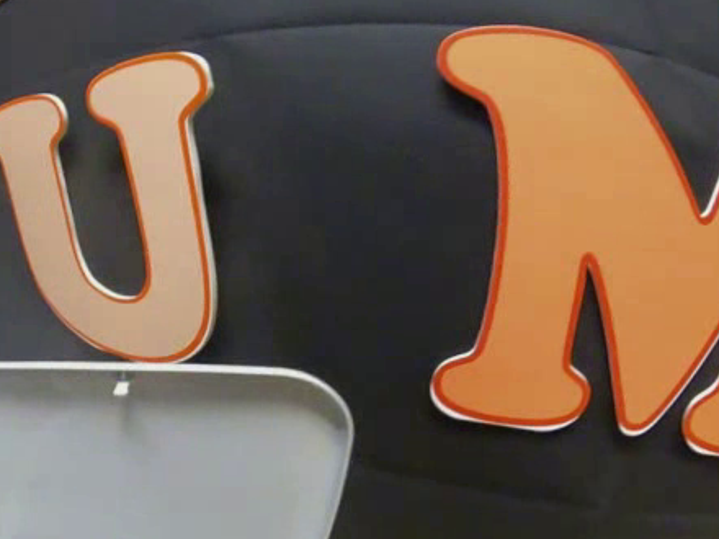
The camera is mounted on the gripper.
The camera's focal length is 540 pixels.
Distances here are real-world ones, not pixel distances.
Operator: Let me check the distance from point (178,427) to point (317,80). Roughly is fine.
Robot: They're about 30 cm apart.
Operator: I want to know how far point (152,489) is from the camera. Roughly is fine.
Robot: About 22 cm from the camera.
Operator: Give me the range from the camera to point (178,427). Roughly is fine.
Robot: Its depth is about 21 cm.
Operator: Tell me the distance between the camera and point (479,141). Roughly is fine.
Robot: 37 cm from the camera.
